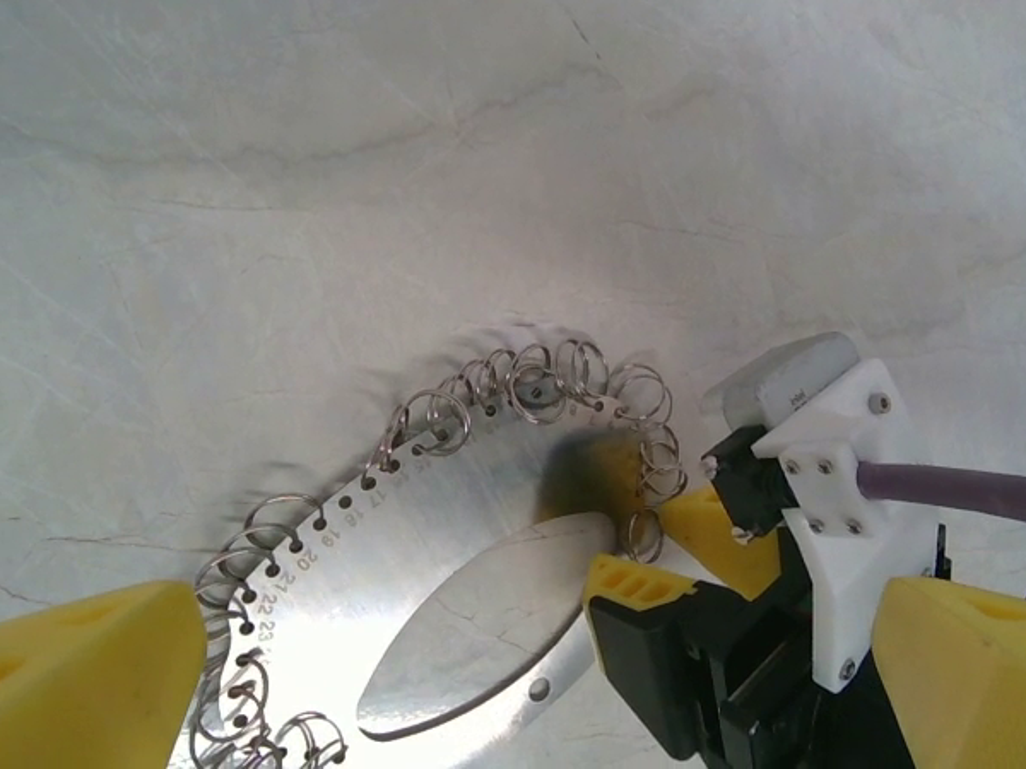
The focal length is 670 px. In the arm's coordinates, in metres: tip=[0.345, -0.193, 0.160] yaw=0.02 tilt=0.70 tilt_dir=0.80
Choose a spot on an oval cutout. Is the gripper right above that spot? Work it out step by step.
Oval cutout: at (483, 624)
Spot straight below the gripper: (309, 479)
Offset right in the picture ≈ 0.061 m
Offset up in the picture ≈ -0.058 m
Picture right, in the arm's axes = (cos(yaw), sin(yaw)) = (cos(0.02), sin(0.02)) = (1.000, 0.020)
Picture up, in the arm's axes = (-sin(yaw), cos(yaw)) = (-0.020, 1.000)
Move = offset right * picture right + offset up * picture up = 0.061 * (1.000, 0.020) + (-0.058) * (-0.020, 1.000) = (0.062, -0.057) m
Goal = tip + move = (0.345, -0.193) + (0.062, -0.057) = (0.407, -0.250) m
Length of the move = sqrt(0.062^2 + (-0.057)^2) = 0.084 m
Lined up (within 0.02 m)? 0.084 >= 0.02, so no
